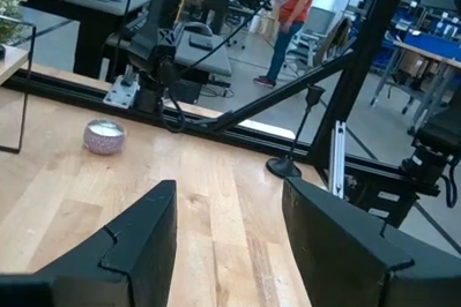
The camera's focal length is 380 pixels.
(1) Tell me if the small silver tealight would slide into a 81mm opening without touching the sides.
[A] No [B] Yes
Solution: [B]
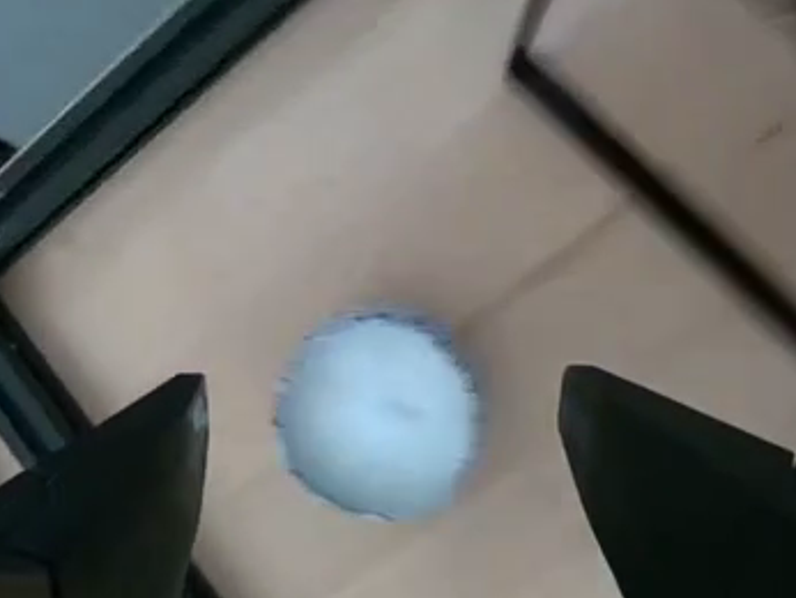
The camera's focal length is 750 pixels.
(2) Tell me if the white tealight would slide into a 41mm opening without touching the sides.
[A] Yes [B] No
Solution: [B]
